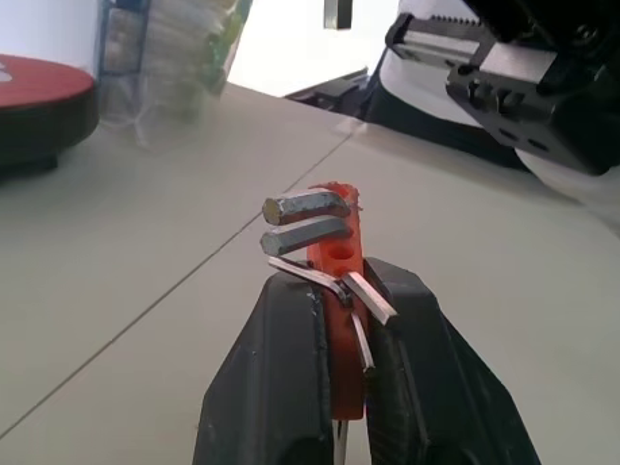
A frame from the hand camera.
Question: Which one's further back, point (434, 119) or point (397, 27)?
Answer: Point (434, 119).

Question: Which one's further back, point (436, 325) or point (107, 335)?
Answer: Point (107, 335).

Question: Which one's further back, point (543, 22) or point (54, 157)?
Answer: Point (54, 157).

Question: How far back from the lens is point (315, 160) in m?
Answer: ~0.592 m.

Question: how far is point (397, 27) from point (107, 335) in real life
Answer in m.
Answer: ~0.232 m.

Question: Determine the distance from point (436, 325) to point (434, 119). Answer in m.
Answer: ~0.707 m.

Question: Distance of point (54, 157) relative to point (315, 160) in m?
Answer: ~0.266 m.

